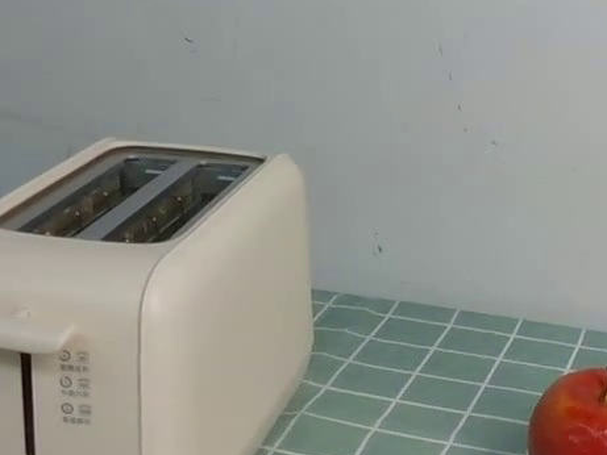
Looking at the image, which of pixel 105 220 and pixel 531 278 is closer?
pixel 105 220

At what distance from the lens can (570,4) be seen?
802 millimetres

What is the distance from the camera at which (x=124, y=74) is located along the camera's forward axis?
96.9cm

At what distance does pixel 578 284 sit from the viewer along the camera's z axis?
0.88 m

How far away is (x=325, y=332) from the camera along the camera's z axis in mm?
894

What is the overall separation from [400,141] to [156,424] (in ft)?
1.28

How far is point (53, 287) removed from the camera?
558 millimetres

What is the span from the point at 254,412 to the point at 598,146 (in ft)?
1.07

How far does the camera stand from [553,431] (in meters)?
0.63

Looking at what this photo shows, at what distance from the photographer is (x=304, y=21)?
0.89m

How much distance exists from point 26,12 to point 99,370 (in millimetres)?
502

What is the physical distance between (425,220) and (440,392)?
159 millimetres

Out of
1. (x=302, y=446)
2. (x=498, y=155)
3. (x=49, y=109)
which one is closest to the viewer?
(x=302, y=446)

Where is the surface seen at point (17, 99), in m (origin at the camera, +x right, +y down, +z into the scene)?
(-0.226, -0.104, 1.019)

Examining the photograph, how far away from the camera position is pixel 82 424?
1.864 feet

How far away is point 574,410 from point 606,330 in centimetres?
27.1

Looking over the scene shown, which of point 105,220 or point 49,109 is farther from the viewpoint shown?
point 49,109

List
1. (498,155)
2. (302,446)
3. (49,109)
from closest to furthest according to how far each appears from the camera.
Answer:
(302,446) → (498,155) → (49,109)

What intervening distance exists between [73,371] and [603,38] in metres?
0.43

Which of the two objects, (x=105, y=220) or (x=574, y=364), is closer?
(x=105, y=220)

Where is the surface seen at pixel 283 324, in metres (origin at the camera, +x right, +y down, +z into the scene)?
(-0.011, 0.056, 0.702)

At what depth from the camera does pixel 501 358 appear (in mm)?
845

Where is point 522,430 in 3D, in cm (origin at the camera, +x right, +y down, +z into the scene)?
(13.7, 12.9, 74.5)
